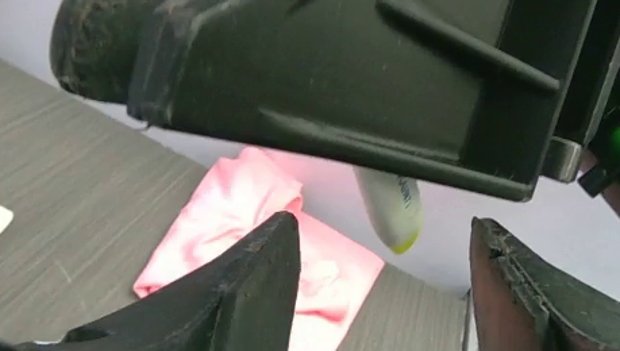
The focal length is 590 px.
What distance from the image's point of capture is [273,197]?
0.684 metres

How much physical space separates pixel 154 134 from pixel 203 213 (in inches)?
6.95

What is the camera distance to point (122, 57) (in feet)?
0.249

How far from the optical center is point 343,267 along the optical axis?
0.667 metres

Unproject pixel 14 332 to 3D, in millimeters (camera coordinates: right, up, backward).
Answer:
(-226, -121, -489)

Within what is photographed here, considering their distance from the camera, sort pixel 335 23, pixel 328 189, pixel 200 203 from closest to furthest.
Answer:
pixel 335 23, pixel 200 203, pixel 328 189

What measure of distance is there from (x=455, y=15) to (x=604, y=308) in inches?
2.04

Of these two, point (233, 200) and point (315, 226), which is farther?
point (315, 226)

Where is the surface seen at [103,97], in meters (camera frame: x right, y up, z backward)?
(-0.025, 0.010, -0.076)

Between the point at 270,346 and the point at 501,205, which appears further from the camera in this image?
the point at 501,205

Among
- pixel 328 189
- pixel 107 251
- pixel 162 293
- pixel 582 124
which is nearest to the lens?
pixel 162 293

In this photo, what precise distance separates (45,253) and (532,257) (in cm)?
53.2

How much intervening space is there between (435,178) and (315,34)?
3.6 cm

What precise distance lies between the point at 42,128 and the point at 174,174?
14.9cm

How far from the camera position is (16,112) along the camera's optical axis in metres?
0.697

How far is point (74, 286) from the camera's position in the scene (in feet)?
1.774

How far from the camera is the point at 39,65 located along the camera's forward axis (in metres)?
0.799

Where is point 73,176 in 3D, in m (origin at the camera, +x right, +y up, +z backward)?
(-0.243, 0.000, -0.649)

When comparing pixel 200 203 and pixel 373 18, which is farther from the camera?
pixel 200 203

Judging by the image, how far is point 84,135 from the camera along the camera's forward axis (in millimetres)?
710

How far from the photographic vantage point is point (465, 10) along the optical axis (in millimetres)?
96

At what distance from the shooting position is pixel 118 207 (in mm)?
636
